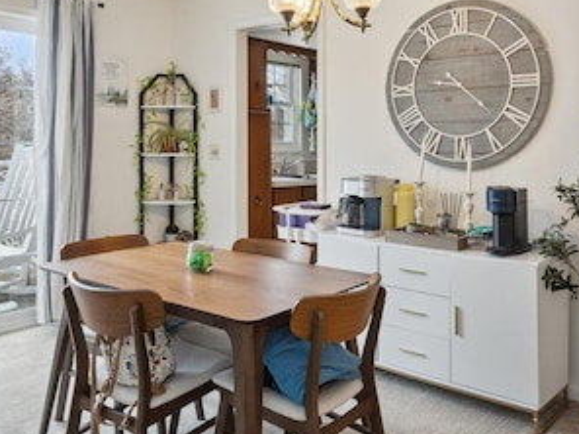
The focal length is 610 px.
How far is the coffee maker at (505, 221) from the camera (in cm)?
294.3
